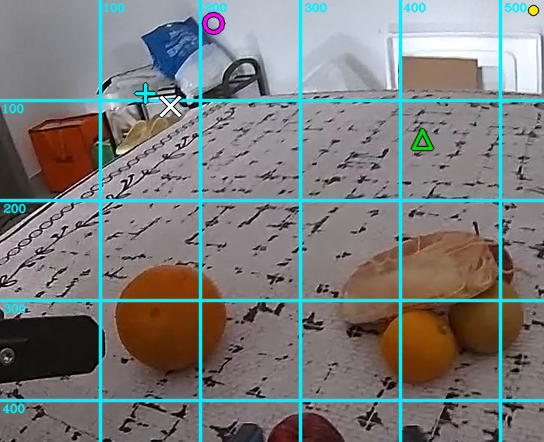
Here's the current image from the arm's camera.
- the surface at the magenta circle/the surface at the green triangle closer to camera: surface at the green triangle
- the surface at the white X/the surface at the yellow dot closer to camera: surface at the yellow dot
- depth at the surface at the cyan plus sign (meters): 2.00
